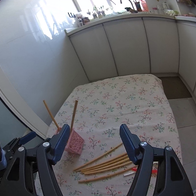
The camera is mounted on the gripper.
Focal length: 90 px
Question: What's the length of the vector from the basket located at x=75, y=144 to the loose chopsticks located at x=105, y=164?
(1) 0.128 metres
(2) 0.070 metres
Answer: 1

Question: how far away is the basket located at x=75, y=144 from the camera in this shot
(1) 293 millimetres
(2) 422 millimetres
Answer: 1

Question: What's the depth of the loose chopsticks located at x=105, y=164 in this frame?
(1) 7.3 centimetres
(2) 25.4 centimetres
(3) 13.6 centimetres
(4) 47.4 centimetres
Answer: 2

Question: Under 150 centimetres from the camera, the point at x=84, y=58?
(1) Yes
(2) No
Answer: 1

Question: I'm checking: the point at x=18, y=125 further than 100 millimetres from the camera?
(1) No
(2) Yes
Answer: 2

